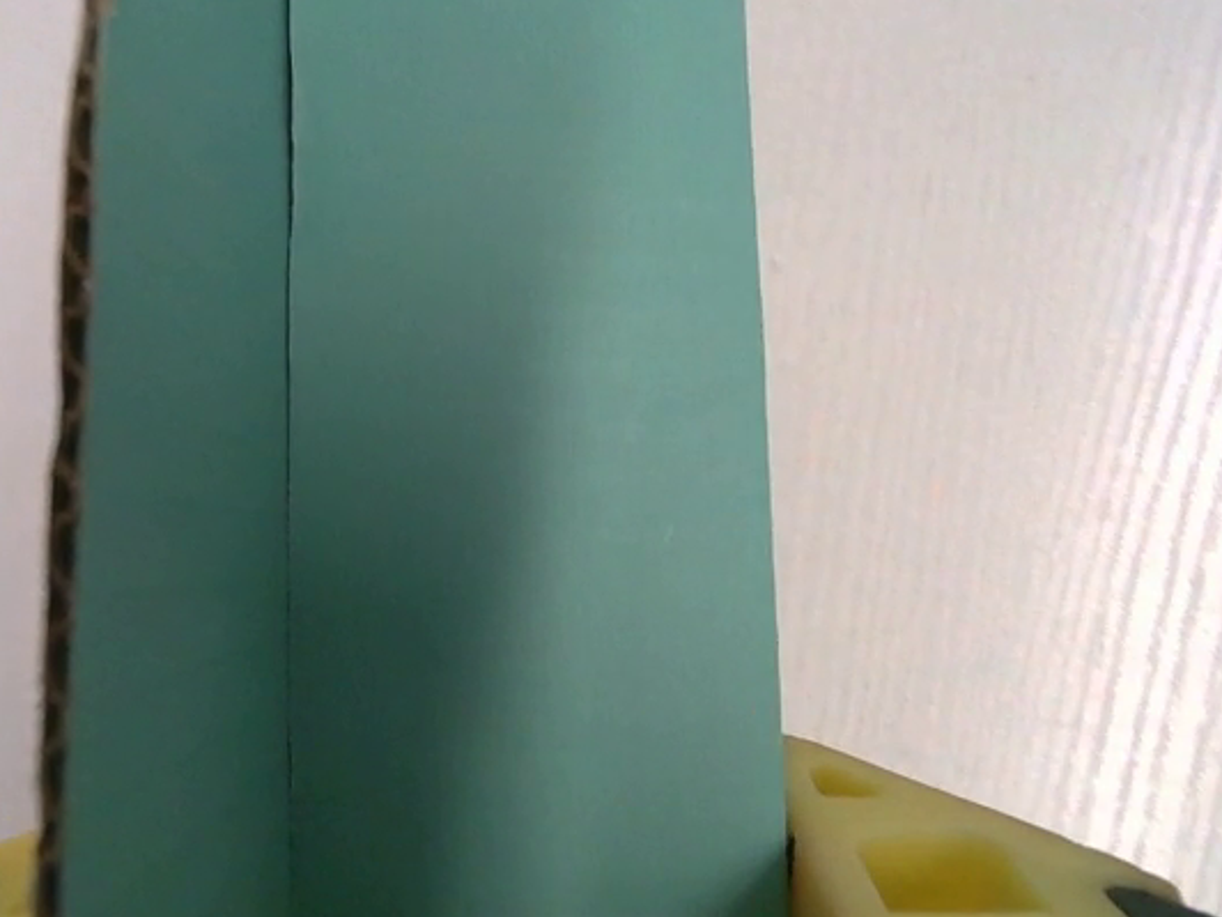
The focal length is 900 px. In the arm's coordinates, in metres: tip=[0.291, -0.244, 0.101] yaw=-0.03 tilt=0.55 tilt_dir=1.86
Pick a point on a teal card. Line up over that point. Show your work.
Teal card: at (492, 483)
Spot straight below the gripper: (545, 791)
Gap right in the picture: about 0.001 m
Gap up in the picture: about 0.031 m
Picture right, in the arm's axes = (cos(yaw), sin(yaw)) = (cos(-0.03), sin(-0.03)) = (1.000, -0.030)
Picture up, in the arm's axes = (-sin(yaw), cos(yaw)) = (0.030, 1.000)
Move = gap right * picture right + gap up * picture up = 0.001 * (1.000, -0.030) + 0.031 * (0.030, 1.000) = (0.002, 0.031) m
Target = tip + move = (0.291, -0.244) + (0.002, 0.031) = (0.293, -0.213) m
Length of the move = sqrt(0.002^2 + 0.031^2) = 0.031 m
Lined up before the move (within 0.02 m)? 0.031 >= 0.02, so no
